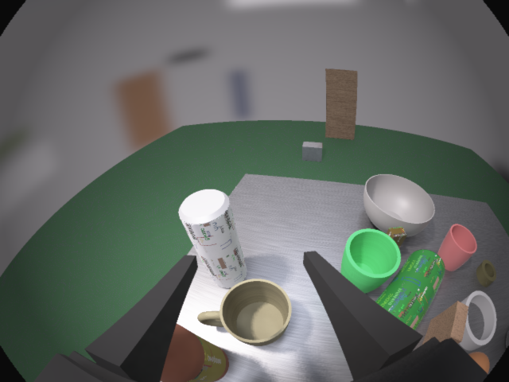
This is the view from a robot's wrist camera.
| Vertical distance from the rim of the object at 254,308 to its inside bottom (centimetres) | 5.4 cm |
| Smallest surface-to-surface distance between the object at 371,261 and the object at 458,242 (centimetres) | 12.9 cm |
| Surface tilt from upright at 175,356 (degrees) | 25° |
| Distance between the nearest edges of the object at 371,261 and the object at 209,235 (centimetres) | 12.5 cm |
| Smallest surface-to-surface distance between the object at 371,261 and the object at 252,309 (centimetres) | 7.6 cm |
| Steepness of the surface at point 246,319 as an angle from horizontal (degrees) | 0° |
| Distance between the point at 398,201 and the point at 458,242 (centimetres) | 16.1 cm |
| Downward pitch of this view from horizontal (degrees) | 34° |
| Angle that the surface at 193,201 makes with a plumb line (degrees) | 90° |
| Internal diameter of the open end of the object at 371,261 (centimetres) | 6.4 cm |
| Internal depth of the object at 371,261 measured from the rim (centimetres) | 5.9 cm |
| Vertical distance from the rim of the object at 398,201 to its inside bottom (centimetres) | 6.3 cm |
